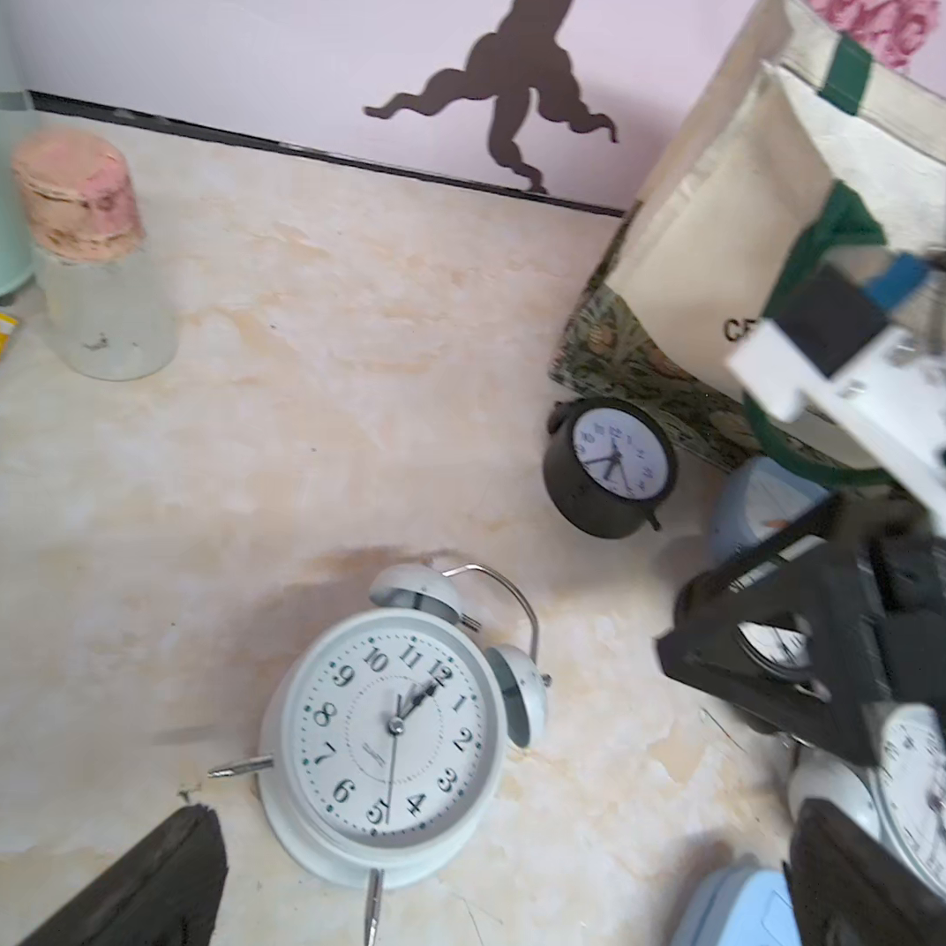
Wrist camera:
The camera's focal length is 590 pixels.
(1) Operator check: the small black clock @ (610, 467) left or right of TCP?
Solution: right
(2) how far forward along the gripper's pointing direction is the white alarm clock @ (398, 709) relative to the finger tips
Report lengths in cm. Roughly is fine.
Solution: roughly 14 centimetres
(3) Along the gripper's pointing direction, would the small black clock @ (610, 467) lie beyond a 50 centimetres advance? Reply YES or NO.
Solution: NO
(4) To center the gripper on the white alarm clock @ (398, 709), go left or right?
Solution: left
